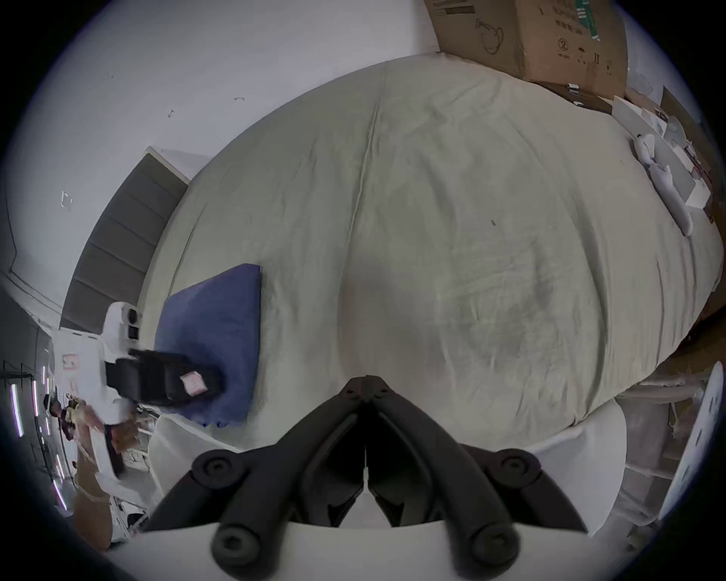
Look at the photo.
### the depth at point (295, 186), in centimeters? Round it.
About 29 cm.

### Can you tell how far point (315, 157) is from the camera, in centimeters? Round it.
31 cm from the camera.

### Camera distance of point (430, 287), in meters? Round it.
About 0.16 m from the camera.

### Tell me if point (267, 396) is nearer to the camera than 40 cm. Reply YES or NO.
YES.

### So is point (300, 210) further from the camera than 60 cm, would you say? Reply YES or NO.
NO.

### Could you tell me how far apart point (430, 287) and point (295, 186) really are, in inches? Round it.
Looks like 10 in.

